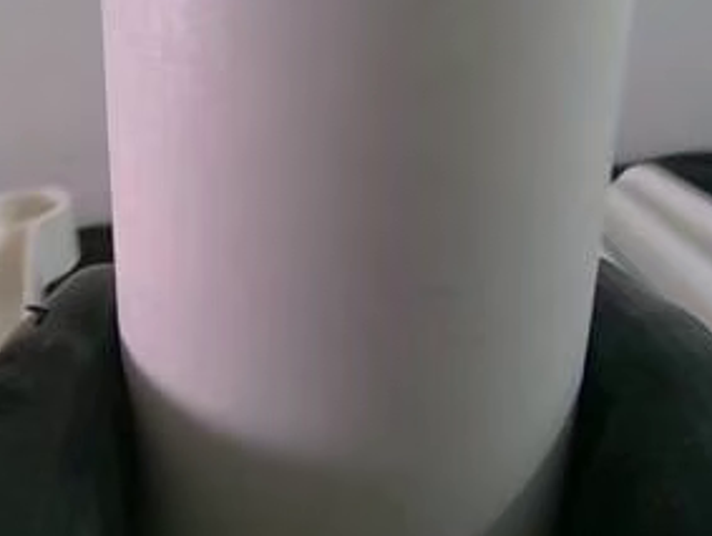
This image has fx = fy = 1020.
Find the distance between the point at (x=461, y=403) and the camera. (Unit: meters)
0.067 m.

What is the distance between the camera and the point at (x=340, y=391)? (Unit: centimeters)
6.5 cm.

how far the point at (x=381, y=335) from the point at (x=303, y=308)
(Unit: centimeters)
0.5 cm.

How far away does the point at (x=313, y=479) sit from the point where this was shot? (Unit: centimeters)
6.8 cm.

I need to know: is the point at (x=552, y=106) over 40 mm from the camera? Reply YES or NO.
YES.

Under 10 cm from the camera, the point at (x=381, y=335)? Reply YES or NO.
YES.

